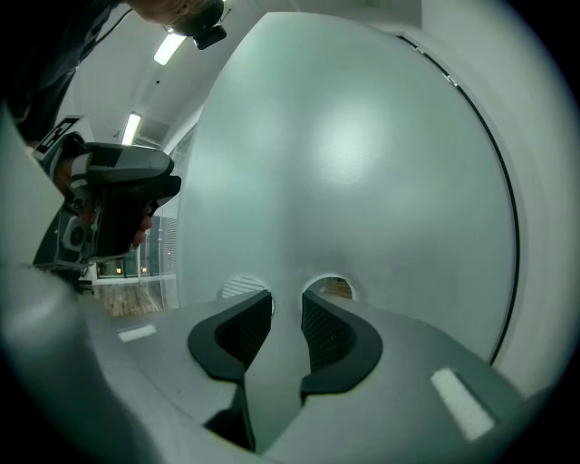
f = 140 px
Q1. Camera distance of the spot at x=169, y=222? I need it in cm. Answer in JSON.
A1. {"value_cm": 102.9}

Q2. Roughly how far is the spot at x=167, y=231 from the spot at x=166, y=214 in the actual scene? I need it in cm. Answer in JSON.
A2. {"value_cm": 19.4}

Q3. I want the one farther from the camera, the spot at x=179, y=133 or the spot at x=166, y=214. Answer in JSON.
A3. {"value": "spot at x=179, y=133"}

